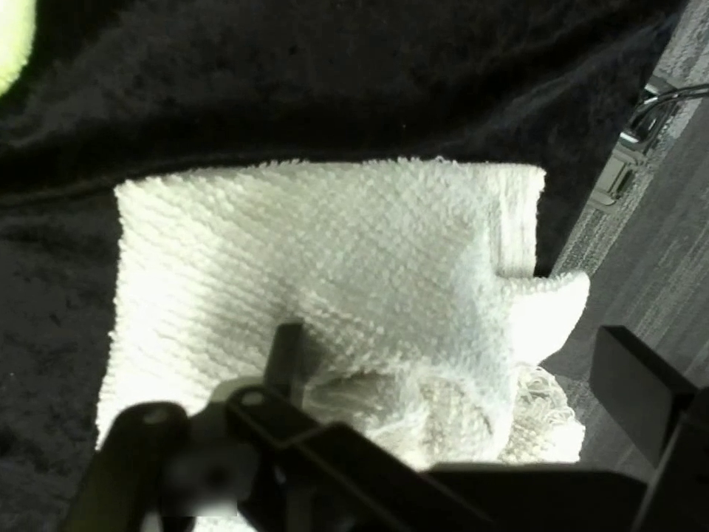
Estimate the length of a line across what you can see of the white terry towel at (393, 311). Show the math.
Physical size ≈ 17.2 cm
Endpoints: (116, 300), (576, 319)
Size in pixels = sqrt((576 - 116)^2 + (319 - 300)^2) = 460 px
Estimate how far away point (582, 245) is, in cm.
123.8
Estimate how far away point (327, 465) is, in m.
0.086
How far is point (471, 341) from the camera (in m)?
0.174
